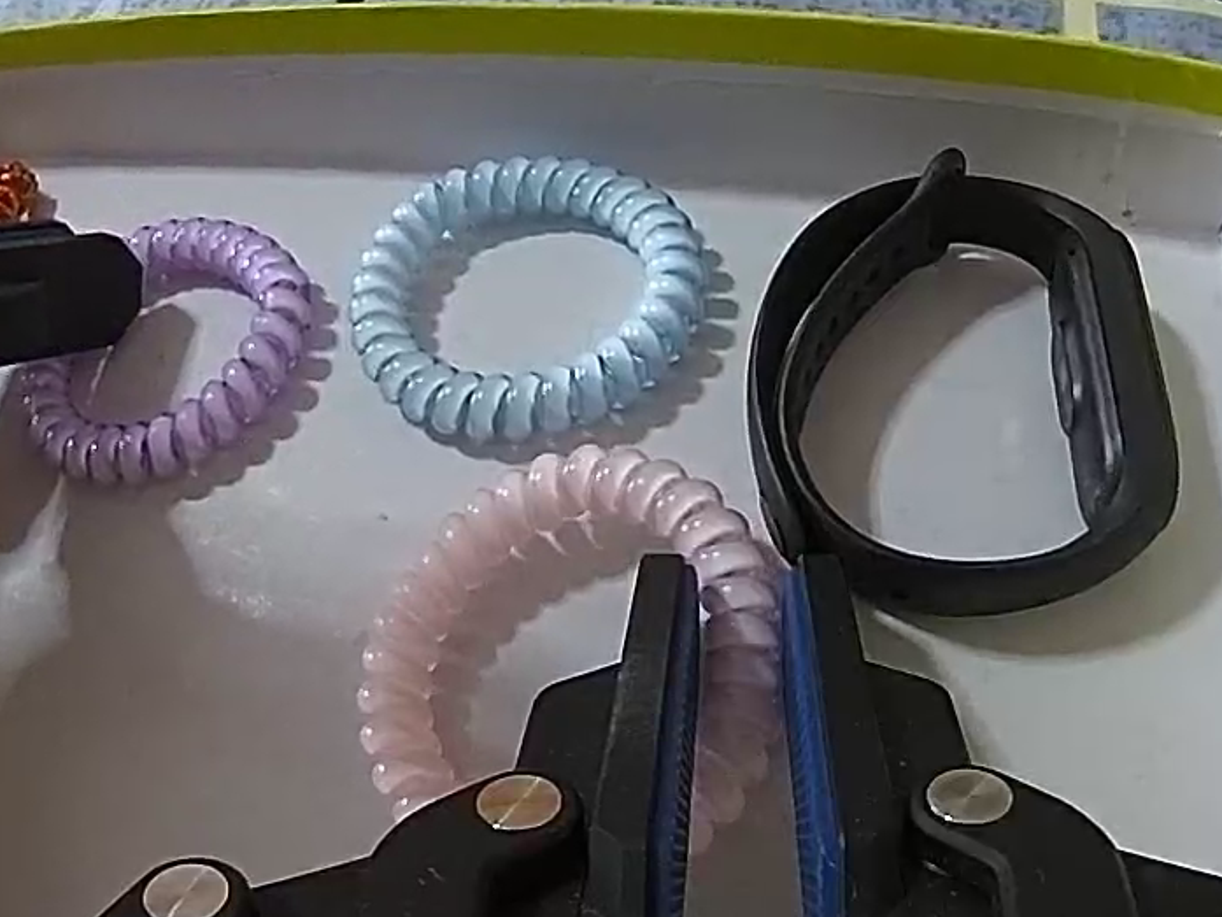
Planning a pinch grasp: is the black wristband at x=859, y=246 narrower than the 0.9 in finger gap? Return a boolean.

false

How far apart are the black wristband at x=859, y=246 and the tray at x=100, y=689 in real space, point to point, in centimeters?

approx. 12.4 cm

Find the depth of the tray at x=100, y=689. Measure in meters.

approx. 0.127 m

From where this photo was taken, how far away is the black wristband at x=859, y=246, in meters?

approx. 0.146 m

